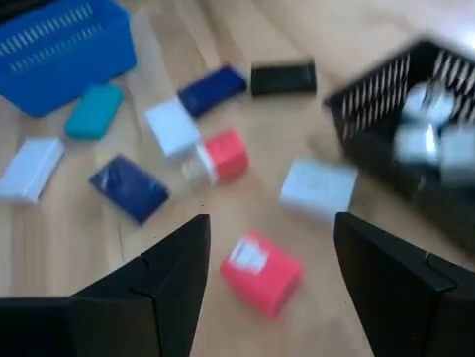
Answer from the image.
To center the red charger near [261, 272] on the gripper's axis, what sideways and vertical motion is required? Answer: left by 0.4 cm, down by 5.8 cm
How far are the tips of the gripper jaws from the white block near [19, 187]? Answer: 25.8 cm
At what distance from the camera does the red charger near [261, 272] appear? Answer: 18.2 cm
